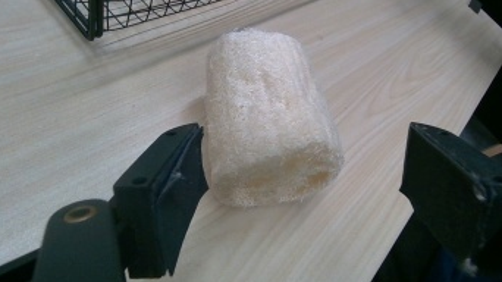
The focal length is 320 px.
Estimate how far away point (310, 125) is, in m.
0.134
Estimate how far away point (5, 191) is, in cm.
13.2
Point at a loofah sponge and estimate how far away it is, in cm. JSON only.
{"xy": [272, 150], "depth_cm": 12.7}
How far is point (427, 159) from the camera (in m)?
0.087
